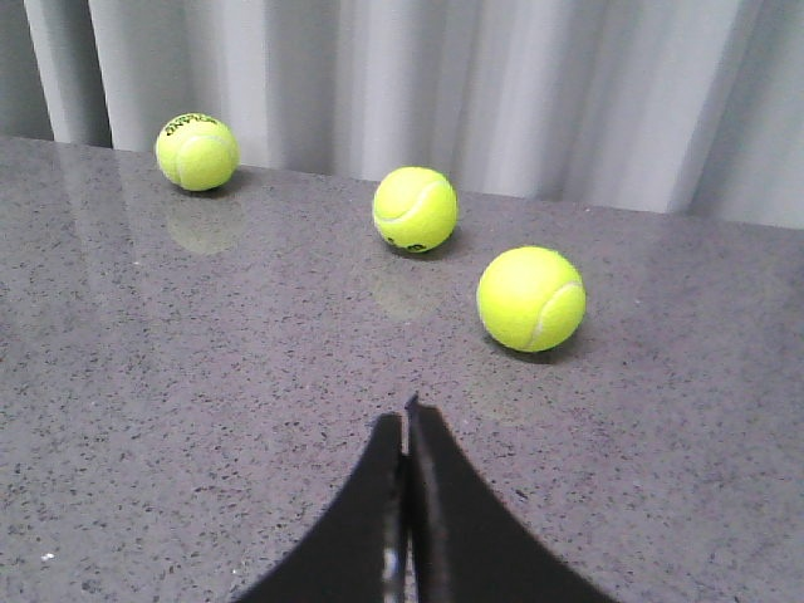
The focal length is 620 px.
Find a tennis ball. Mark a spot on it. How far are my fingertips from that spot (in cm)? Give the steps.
Where the fingertips would meet: at (413, 456), depth ≈ 11.7 cm
Tennis ball: at (532, 295), depth ≈ 36.6 cm
Ahead = object depth − fingertip depth = 36.6 − 11.7 = 24.9 cm
Right of the fingertips ≈ 7.6 cm
Down from the fingertips ≈ -2.7 cm
Total distance = √(ahead² + right² + down²) = √(24.9² + 7.6² + (-2.7)²) = 26.2 cm
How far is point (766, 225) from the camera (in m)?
0.60
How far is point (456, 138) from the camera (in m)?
0.62
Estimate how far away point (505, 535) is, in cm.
7.3
